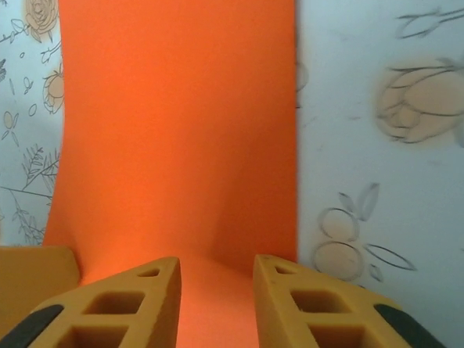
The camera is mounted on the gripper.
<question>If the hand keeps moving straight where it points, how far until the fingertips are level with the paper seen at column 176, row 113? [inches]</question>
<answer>1.2 in</answer>
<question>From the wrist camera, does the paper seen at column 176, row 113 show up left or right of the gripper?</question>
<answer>left</answer>
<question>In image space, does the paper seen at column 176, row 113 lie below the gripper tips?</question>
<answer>no</answer>
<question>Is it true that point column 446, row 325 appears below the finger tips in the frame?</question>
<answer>yes</answer>
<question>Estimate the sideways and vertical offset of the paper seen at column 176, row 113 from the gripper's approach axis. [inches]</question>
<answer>left: 0.5 in and up: 1.6 in</answer>
